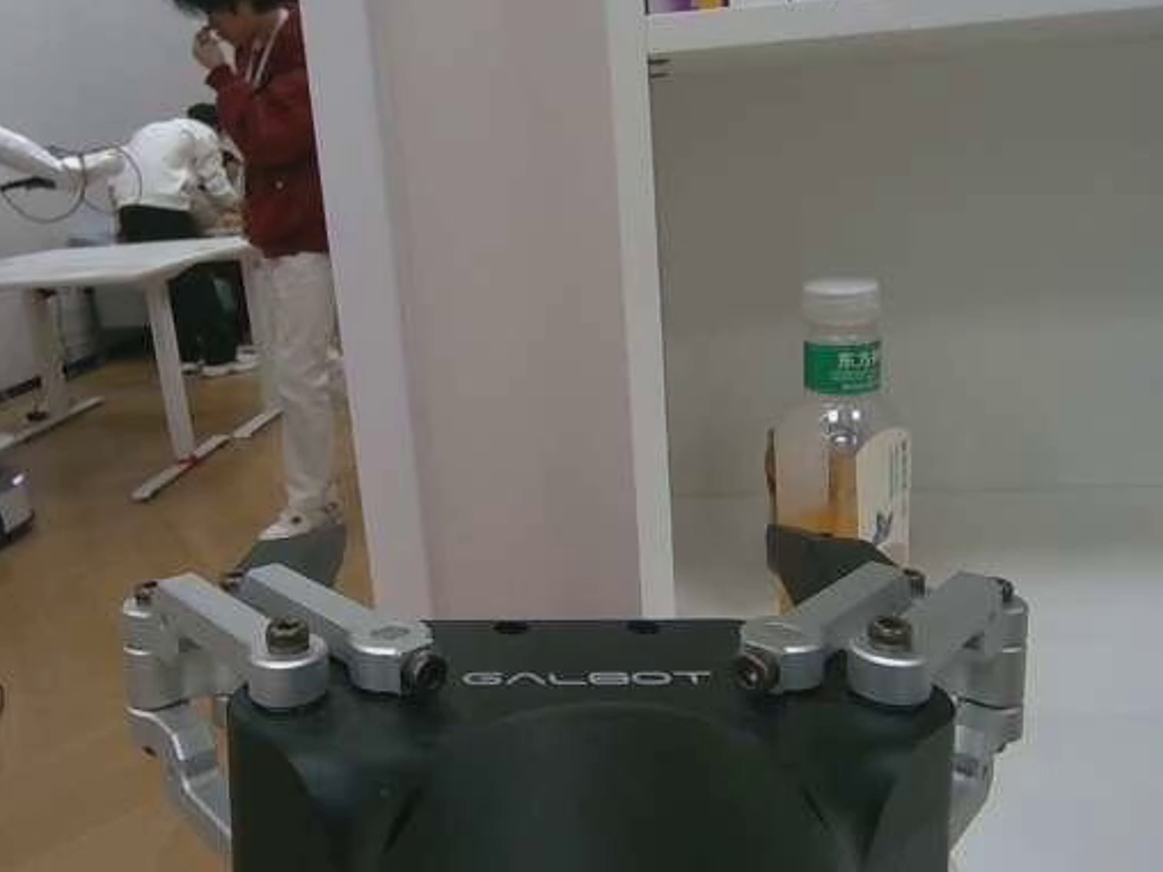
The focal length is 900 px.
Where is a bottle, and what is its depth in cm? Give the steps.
Position in the image: (841, 447)
Opposite edges: (779, 422), (900, 422)
Apparent size = 900 - 779 = 121 px
Actual size ≈ 6.2 cm
Depth = focal length · actual size / apparent size = 900 · 6.2 / 121 = 46.1 cm
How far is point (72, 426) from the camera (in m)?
3.777
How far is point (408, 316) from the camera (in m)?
0.746
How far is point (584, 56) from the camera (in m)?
0.673
